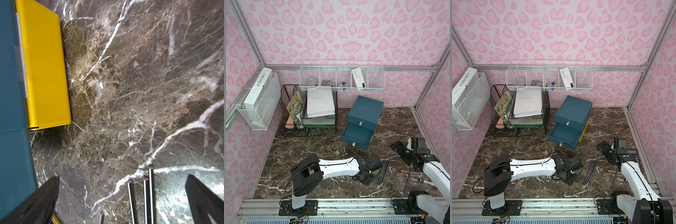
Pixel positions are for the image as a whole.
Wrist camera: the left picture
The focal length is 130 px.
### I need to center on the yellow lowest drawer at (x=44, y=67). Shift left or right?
left

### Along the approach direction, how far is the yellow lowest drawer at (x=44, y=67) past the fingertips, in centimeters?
around 15.9cm

